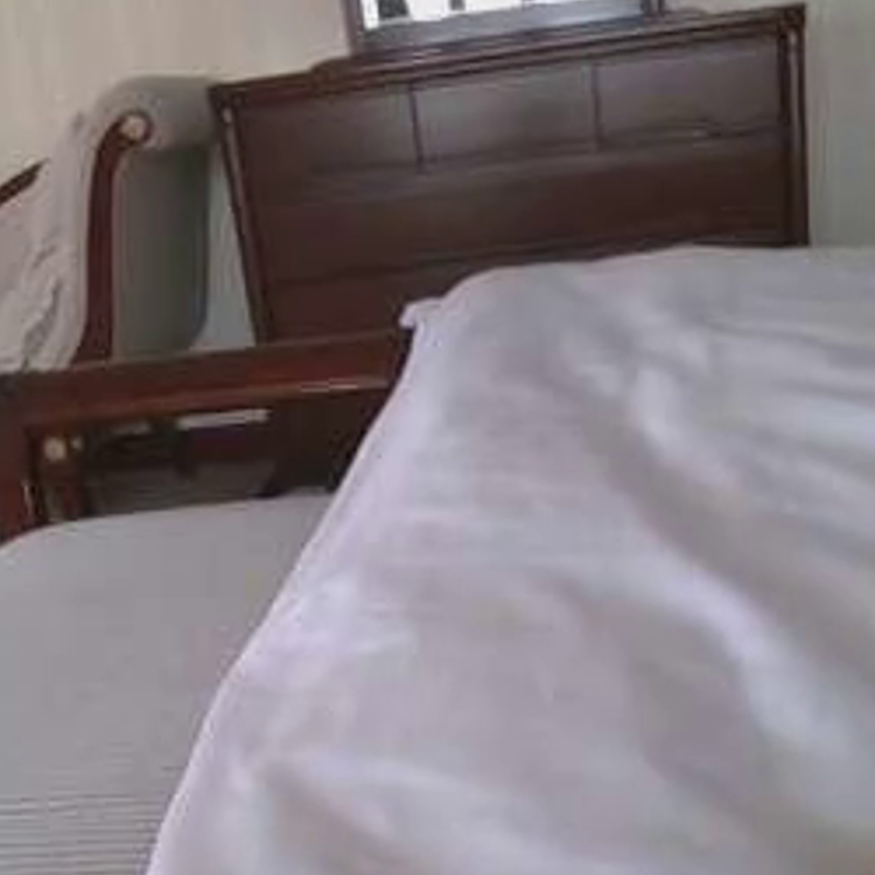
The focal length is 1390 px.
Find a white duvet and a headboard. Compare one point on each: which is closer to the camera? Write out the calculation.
White duvet: pixel (719, 565), depth ~ 54.0 cm
Headboard: pixel (400, 173), depth ~ 277.2 cm
Comparison: 54.0 < 277.2
Closer: white duvet
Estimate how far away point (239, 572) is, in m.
1.191
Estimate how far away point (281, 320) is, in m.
2.920
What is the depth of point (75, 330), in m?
2.675
